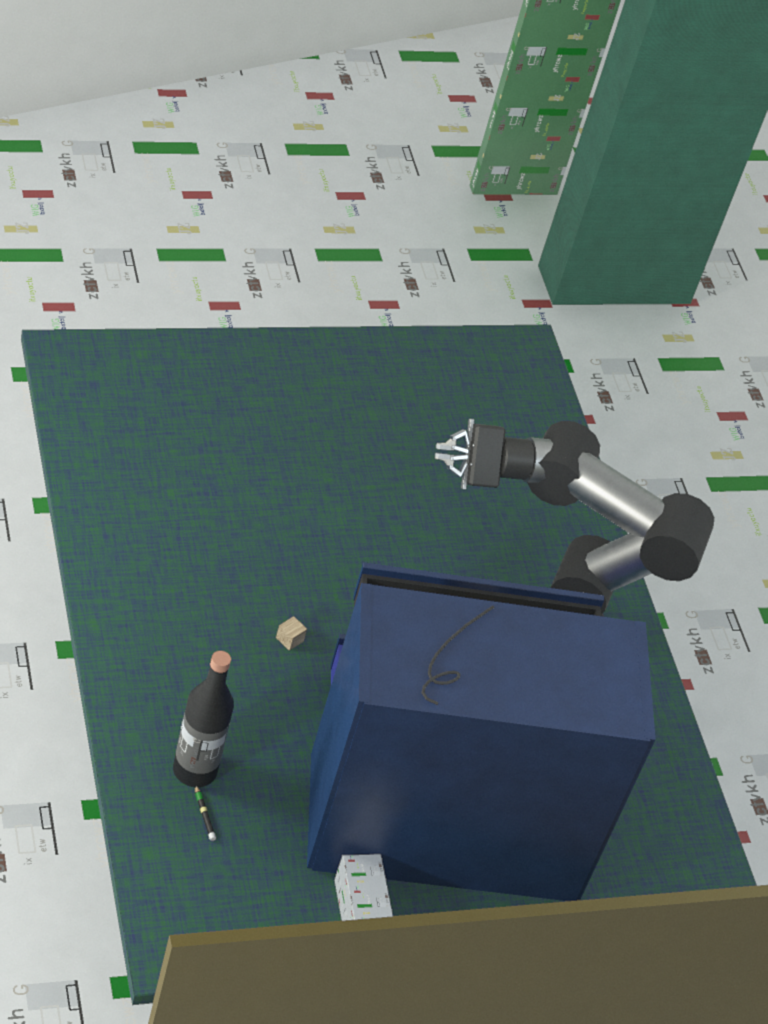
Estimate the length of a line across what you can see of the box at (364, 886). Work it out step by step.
Physical span ≈ 8.2 cm
Edges: (337, 891), (385, 883)
Apparent span = √((385 - 337)² + (891 - 883)²) = 49 px
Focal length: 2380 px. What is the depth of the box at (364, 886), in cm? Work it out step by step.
Depth = focal length × physical span / apparent span = 2380 × 8.2 / 49 = 398.3 cm
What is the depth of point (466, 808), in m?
3.782
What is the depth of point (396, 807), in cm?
378.2
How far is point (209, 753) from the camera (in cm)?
391.3
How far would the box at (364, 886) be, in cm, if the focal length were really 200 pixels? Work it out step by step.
Depth = focal length × physical span / apparent span = 200 × 8.2 / 49 = 33.5 cm
